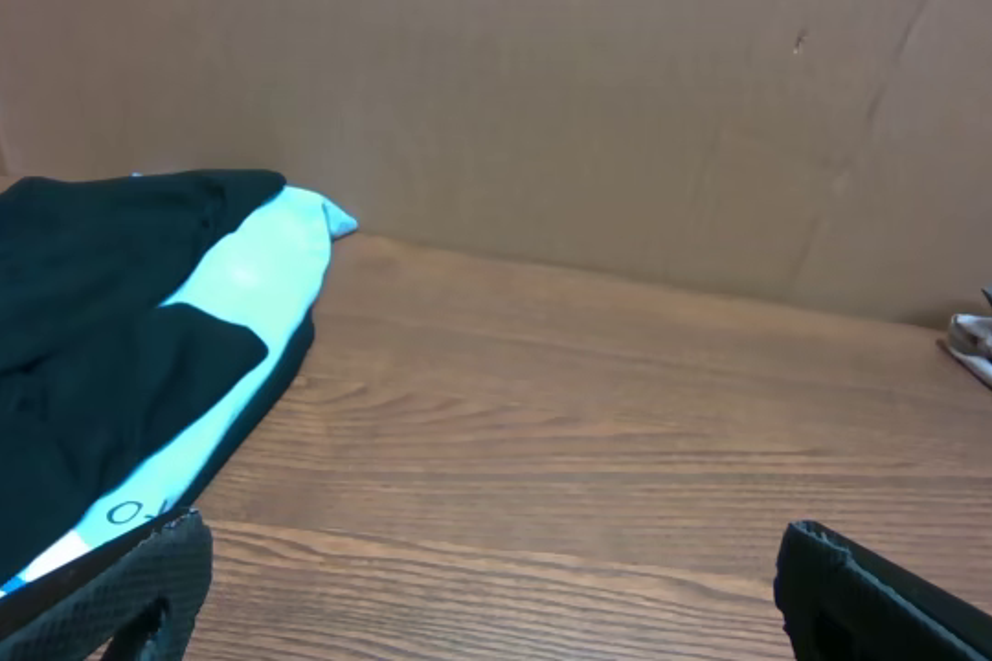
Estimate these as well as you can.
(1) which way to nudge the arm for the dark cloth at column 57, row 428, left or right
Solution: Left.
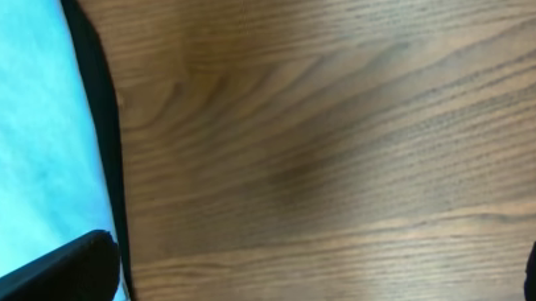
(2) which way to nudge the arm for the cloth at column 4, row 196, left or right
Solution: Left.
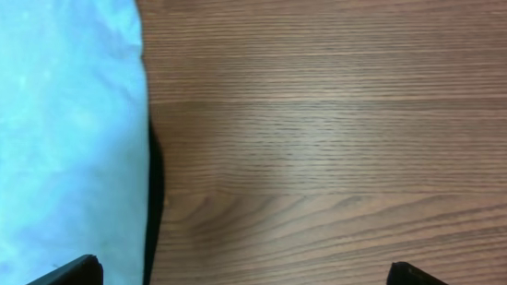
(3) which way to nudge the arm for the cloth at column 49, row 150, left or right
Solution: Left.
